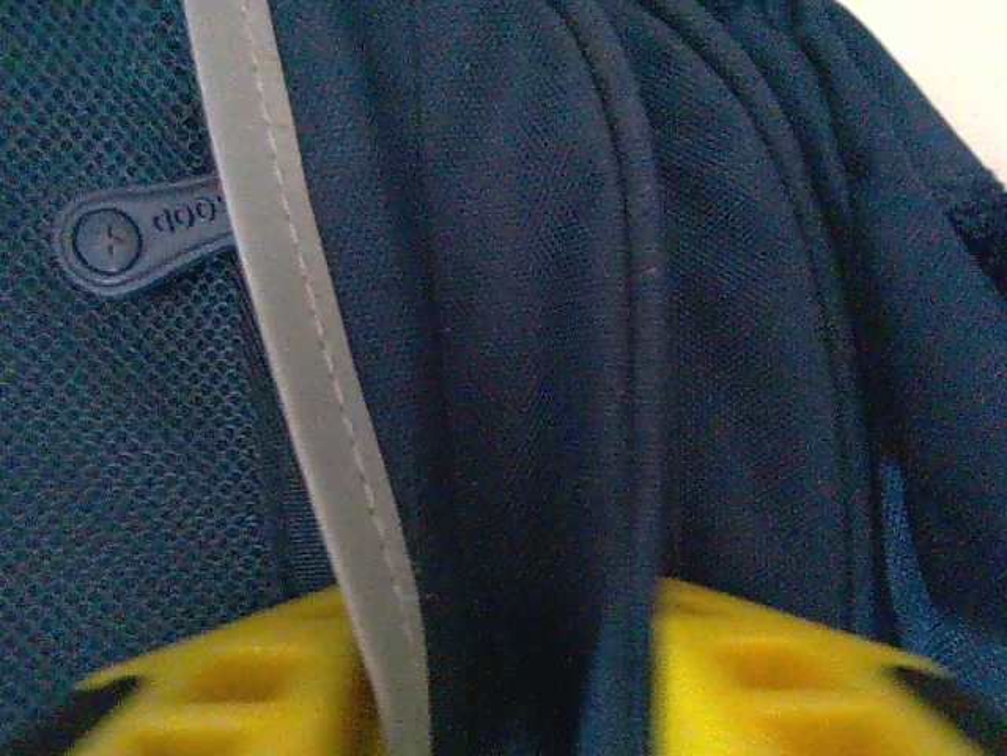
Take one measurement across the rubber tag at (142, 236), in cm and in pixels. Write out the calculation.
True span ≈ 1.5 cm
Endpoints: (129, 190), (155, 281)
Span in pixels = √((155 − 129)² + (281 − 190)²) = 95 px
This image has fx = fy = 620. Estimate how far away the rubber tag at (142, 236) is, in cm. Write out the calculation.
Depth = focal length × true span ÷ span in pixels = 620 × 1.5 ÷ 95 = 9.8 cm
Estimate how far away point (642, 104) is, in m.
0.10
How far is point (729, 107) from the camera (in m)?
0.10
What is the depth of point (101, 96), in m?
0.09
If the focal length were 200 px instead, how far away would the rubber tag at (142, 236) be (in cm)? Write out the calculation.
Depth = focal length × true span ÷ span in pixels = 200 × 1.5 ÷ 95 = 3.2 cm
